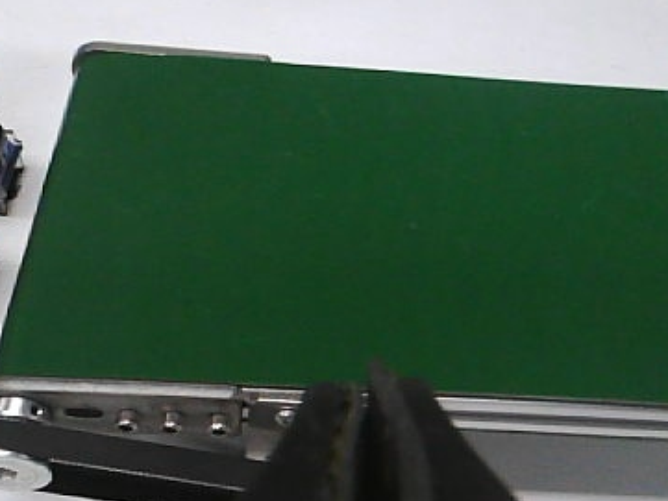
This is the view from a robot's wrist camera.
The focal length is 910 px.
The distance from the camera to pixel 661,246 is 334 mm.
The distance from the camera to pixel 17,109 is 444 mm.
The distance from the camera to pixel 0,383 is 284 mm.
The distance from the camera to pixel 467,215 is 337 mm.
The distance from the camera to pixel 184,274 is 312 mm.
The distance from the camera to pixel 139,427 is 291 mm.
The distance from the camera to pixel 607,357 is 303 mm.
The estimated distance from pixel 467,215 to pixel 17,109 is 236 mm.
